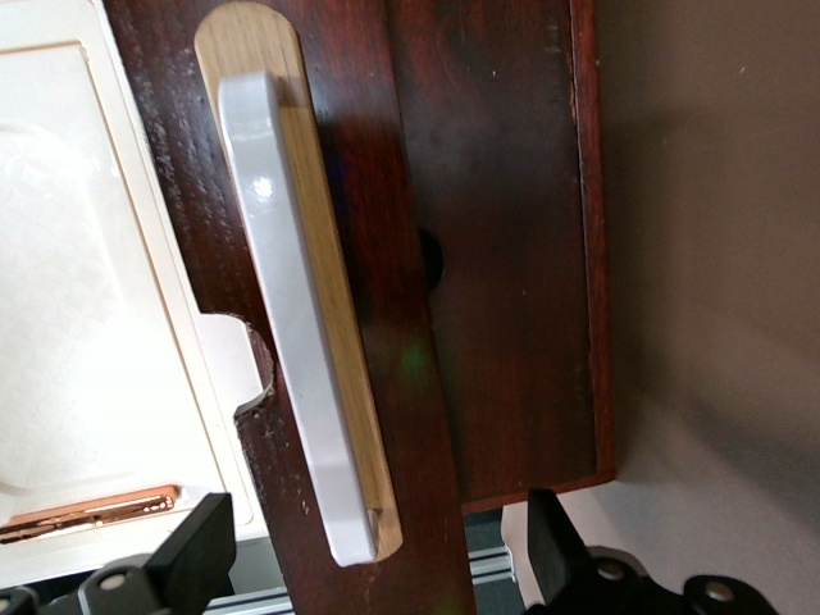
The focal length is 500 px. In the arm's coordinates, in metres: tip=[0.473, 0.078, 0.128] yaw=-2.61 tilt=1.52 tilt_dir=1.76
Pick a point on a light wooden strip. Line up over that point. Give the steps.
Light wooden strip: pixel (354, 400)
Going straight down, the gripper lands at: (377, 473)
Offset right in the picture ≈ -0.025 m
Offset up in the picture ≈ 0.004 m
Picture right, in the arm's axes = (cos(yaw), sin(yaw)) = (cos(-2.61), sin(-2.61)) = (-0.862, -0.507)
Picture up, in the arm's axes = (-sin(yaw), cos(yaw)) = (0.507, -0.862)
Move = offset right · picture right + offset up · picture up = -0.025 · (-0.862, -0.507) + 0.004 · (0.507, -0.862) = (0.024, 0.009) m
Target = tip + move = (0.473, 0.078) + (0.024, 0.009) = (0.497, 0.087) m
Length of the move = √(0.024² + 0.009²) = 0.026 m
Already lined up (within 0.02 m)? 0.026 ≥ 0.02, so no
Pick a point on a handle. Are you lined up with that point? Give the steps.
Handle: pixel (296, 315)
Going straight down, the gripper lands at: (377, 473)
Offset right in the picture ≈ -0.051 m
Offset up in the picture ≈ 0.032 m
Picture right, in the arm's axes = (cos(yaw), sin(yaw)) = (cos(-2.61), sin(-2.61)) = (-0.862, -0.507)
Picture up, in the arm's axes = (-sin(yaw), cos(yaw)) = (0.507, -0.862)
Move = offset right · picture right + offset up · picture up = -0.051 · (-0.862, -0.507) + 0.032 · (0.507, -0.862) = (0.060, -0.002) m
Target = tip + move = (0.473, 0.078) + (0.060, -0.002) = (0.533, 0.076) m
Length of the move = √(0.060² + (-0.002)²) = 0.060 m
Lined up (within 0.02 m)? 0.060 ≥ 0.02, so no
